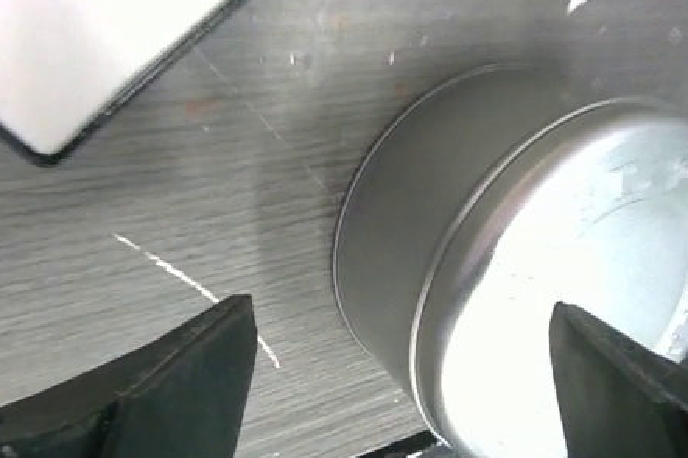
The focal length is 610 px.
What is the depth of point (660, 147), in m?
0.179
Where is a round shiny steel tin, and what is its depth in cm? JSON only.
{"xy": [514, 193], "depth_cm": 16.4}
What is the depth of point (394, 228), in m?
0.189
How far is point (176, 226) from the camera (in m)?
0.185
